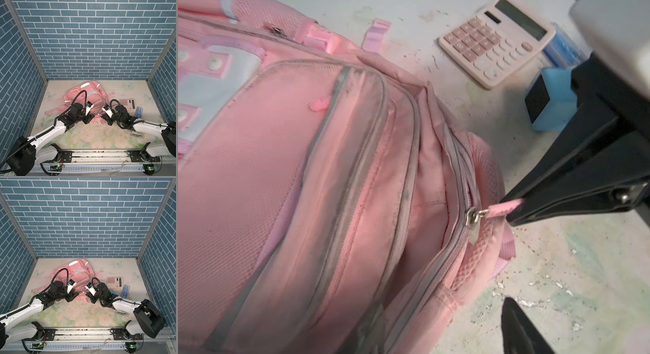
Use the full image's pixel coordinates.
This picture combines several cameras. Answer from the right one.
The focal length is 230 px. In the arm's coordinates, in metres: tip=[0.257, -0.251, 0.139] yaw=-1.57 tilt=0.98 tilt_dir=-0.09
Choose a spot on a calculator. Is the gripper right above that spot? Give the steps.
Calculator: pixel (496, 40)
Spot straight below the gripper: (429, 310)
Error right in the image: about 0.102 m
Error up in the image: about 0.339 m
Image right, in the arm's axes = (cos(yaw), sin(yaw)) = (cos(-1.57), sin(-1.57)) = (0.001, -1.000)
Image up, in the arm's axes = (-sin(yaw), cos(yaw)) = (1.000, 0.001)
Move = error right * image right + error up * image up = 0.102 * (0.001, -1.000) + 0.339 * (1.000, 0.001) = (0.339, -0.102) m
New position = tip + move = (0.257, -0.251) + (0.339, -0.102) = (0.596, -0.353) m
Length of the move = sqrt(0.339^2 + (-0.102)^2) = 0.354 m
Lined up (within 0.02 m)? 0.354 >= 0.02, so no
